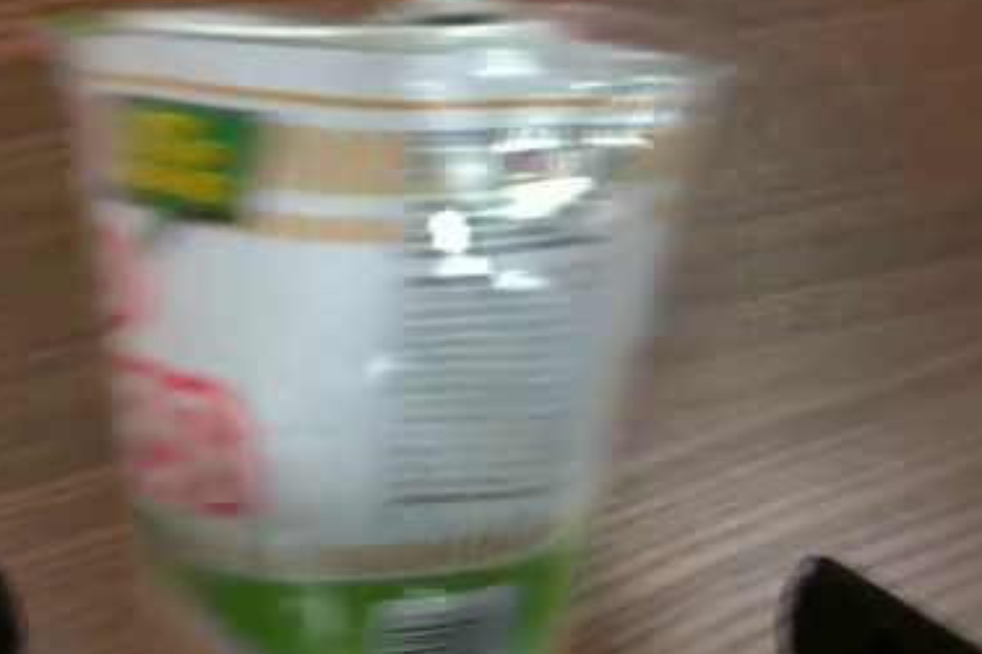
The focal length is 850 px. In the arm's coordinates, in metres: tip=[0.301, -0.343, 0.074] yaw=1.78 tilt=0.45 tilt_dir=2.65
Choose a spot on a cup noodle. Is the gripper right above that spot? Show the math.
Cup noodle: at (350, 358)
Where the gripper would land: (376, 573)
Offset right in the picture ≈ -0.004 m
Offset up in the picture ≈ 0.028 m
Picture right, in the arm's axes = (cos(yaw), sin(yaw)) = (cos(1.78), sin(1.78)) = (-0.208, 0.978)
Picture up, in the arm's axes = (-sin(yaw), cos(yaw)) = (-0.978, -0.208)
Move = offset right · picture right + offset up · picture up = -0.004 · (-0.208, 0.978) + 0.028 · (-0.978, -0.208) = (-0.027, -0.010) m
Target = tip + move = (0.301, -0.343) + (-0.027, -0.010) = (0.274, -0.353) m
Length of the move = √((-0.027)² + (-0.010)²) = 0.029 m
Lined up (within 0.02 m)? 0.029 ≥ 0.02, so no
